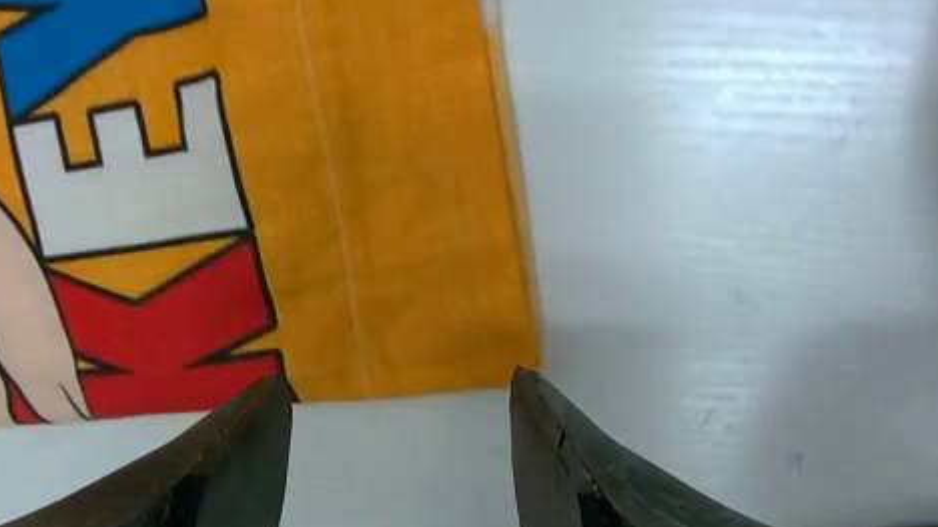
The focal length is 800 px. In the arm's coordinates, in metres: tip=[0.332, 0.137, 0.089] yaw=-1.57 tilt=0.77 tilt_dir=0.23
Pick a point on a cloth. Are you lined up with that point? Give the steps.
Cloth: at (149, 123)
Spot straight below the gripper: (458, 333)
Gap right in the picture ≈ -0.084 m
Gap up in the picture ≈ 0.056 m
Picture right, in the arm's axes = (cos(yaw), sin(yaw)) = (cos(-1.57), sin(-1.57)) = (0.001, -1.000)
Picture up, in the arm's axes = (-sin(yaw), cos(yaw)) = (1.000, 0.001)
Move = gap right × picture right + gap up × picture up = -0.084 × (0.001, -1.000) + 0.056 × (1.000, 0.001) = (0.056, 0.084) m
Target = tip + move = (0.332, 0.137) + (0.056, 0.084) = (0.388, 0.221) m
Length of the move = √(0.056² + 0.084²) = 0.101 m
Lined up (within 0.02 m)? 0.101 ≥ 0.02, so no
